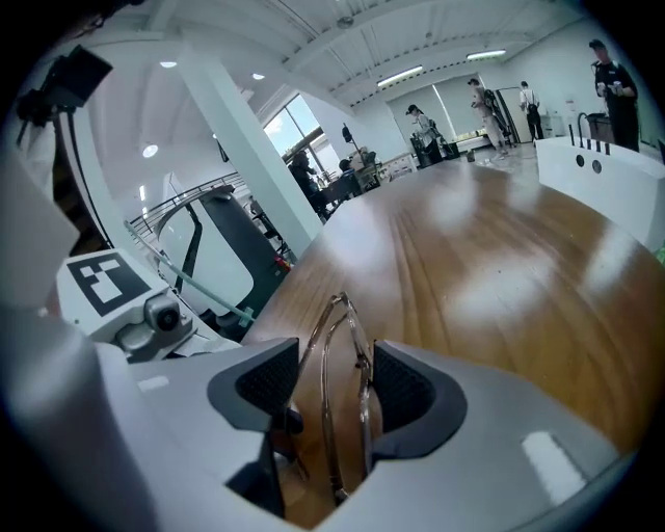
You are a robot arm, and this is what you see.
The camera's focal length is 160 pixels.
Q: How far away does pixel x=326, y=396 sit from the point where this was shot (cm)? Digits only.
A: 11.2
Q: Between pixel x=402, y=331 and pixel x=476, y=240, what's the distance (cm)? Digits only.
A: 15.5
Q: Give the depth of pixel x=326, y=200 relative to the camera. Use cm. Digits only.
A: 143.0
